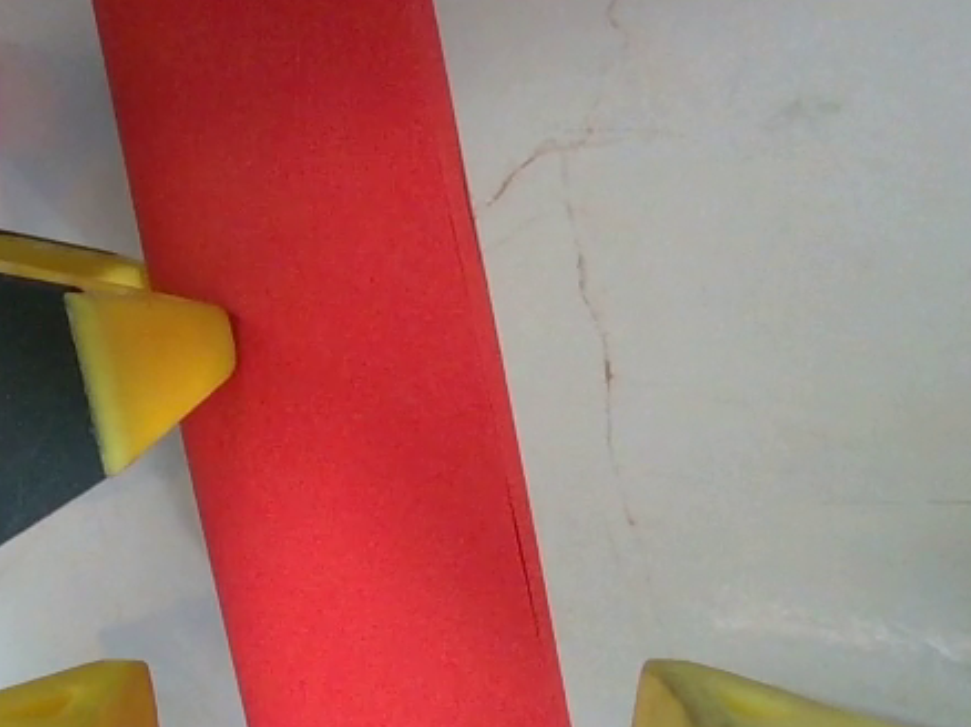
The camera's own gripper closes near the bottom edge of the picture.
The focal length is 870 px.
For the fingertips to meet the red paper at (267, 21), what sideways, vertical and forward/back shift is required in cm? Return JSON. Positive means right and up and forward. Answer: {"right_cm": -2.7, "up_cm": 6.0, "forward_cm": 12.5}
